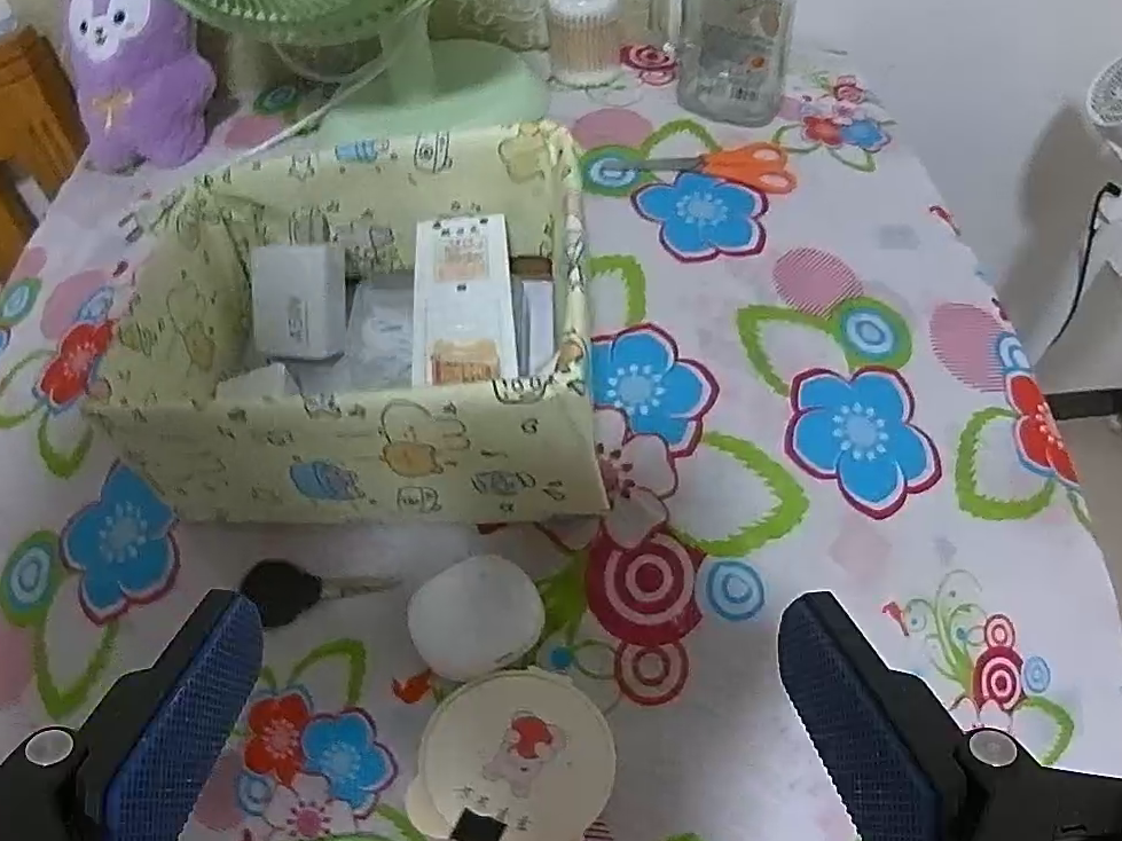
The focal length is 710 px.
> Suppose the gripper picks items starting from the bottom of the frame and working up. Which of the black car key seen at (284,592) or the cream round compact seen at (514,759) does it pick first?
the cream round compact
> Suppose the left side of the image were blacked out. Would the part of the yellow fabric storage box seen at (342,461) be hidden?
yes
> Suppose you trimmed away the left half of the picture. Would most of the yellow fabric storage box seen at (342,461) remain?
no
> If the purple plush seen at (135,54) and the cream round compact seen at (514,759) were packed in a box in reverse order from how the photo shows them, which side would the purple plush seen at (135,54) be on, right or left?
right
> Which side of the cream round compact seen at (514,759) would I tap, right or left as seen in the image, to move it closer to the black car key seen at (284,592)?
right
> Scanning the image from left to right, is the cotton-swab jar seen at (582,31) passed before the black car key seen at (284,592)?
no
